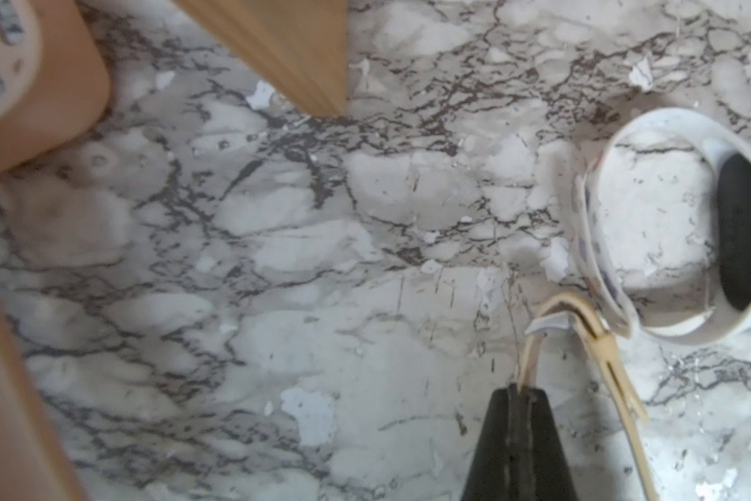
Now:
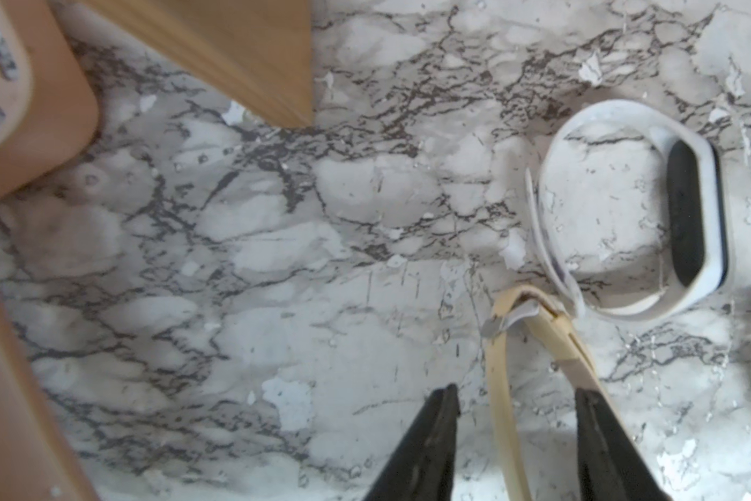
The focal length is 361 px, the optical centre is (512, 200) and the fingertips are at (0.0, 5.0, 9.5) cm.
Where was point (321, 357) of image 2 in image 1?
[347, 367]
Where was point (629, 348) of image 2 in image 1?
[671, 370]
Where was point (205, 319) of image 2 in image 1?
[220, 320]
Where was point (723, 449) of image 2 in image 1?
out of view
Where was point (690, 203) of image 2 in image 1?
[748, 221]
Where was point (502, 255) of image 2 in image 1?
[543, 266]
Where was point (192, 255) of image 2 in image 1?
[208, 249]
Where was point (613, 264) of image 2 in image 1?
[658, 280]
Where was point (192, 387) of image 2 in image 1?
[203, 394]
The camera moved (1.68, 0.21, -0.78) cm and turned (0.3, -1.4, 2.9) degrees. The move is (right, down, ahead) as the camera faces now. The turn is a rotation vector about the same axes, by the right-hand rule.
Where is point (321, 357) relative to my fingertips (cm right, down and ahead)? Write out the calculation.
In image 1: (347, 367)
Lens distortion: small
With the camera's turn undone = (347, 367) rotated by (-0.3, 1.4, -2.9) degrees = (366, 375)
Disparity in x = 366 - 321 = 45 px
Pixels from centre = 366 - 512 = -146 px
Depth = (focal length * move right - pixels from centre * move ahead) / disparity = (361 * 1.68 - (-146) * (-0.78)) / 45 = (606.48 - 113.88) / 45 = 492.6 / 45 = 10.9 cm
Right of the camera: about -5.8 cm
Down from the camera: about 4.4 cm
From the fingertips = (right, down, depth) - fingertips = (-5.8, 4.4, 10.9) - (0.0, 5.0, 9.5) = (-5.8, -0.6, 1.4) cm
Between the fingers? no
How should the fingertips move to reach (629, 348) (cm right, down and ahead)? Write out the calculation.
In image 1: (671, 370)
Lens distortion: small
With the camera's turn undone = (671, 370) rotated by (-0.3, 1.4, -2.9) degrees = (691, 366)
Disparity in x = 691 - 629 = 62 px
Pixels from centre = 691 - 512 = 179 px
Depth = (focal length * move right - pixels from centre * move ahead) / disparity = (361 * 1.68 - 179 * (-0.78)) / 62 = (606.48 - (-139.62)) / 62 = 746.1 / 62 = 12.0 cm
Right of the camera: about 3.9 cm
Down from the camera: about 4.6 cm
From the fingertips = (right, down, depth) - fingertips = (3.9, 4.6, 12.0) - (0.0, 5.0, 9.5) = (3.9, -0.4, 2.5) cm
Between the fingers? no
